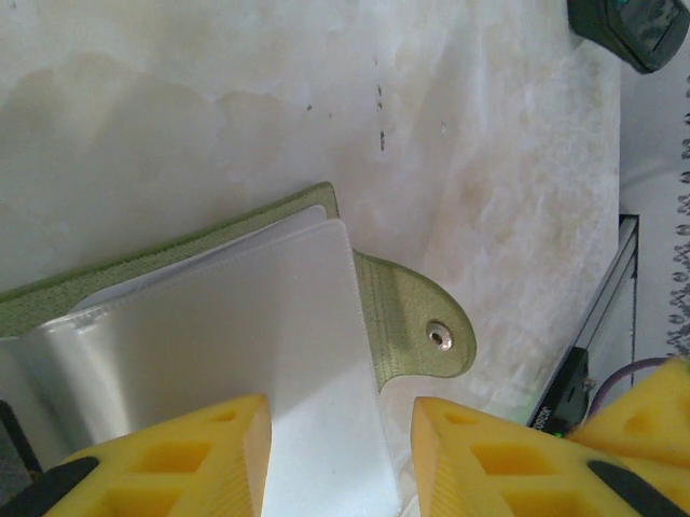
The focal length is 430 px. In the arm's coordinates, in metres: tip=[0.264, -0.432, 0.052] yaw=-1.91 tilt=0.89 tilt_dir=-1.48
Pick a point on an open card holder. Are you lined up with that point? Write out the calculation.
Open card holder: at (412, 315)
Going straight down, the gripper lands at: (300, 398)
Error right in the picture: about 0.052 m
Error up in the picture: about 0.011 m
Picture right, in the arm's axes = (cos(yaw), sin(yaw)) = (cos(-1.91), sin(-1.91)) = (-0.333, -0.943)
Picture up, in the arm's axes = (-sin(yaw), cos(yaw)) = (0.943, -0.333)
Move = error right * picture right + error up * picture up = 0.052 * (-0.333, -0.943) + 0.011 * (0.943, -0.333) = (-0.007, -0.053) m
New position = tip + move = (0.264, -0.432) + (-0.007, -0.053) = (0.257, -0.485) m
Length of the move = sqrt((-0.007)^2 + (-0.053)^2) = 0.053 m
Lined up (within 0.02 m)? 0.053 >= 0.02, so no
